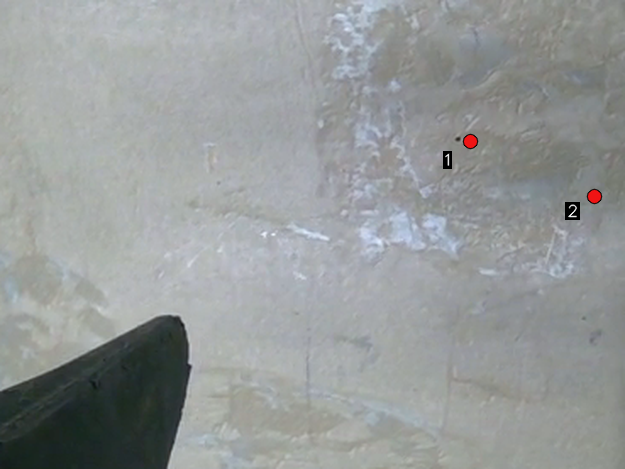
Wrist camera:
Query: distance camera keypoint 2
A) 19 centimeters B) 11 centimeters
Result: A
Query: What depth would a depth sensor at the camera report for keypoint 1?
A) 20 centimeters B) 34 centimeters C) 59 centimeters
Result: A
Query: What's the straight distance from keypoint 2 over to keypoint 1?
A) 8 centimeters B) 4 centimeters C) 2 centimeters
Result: B
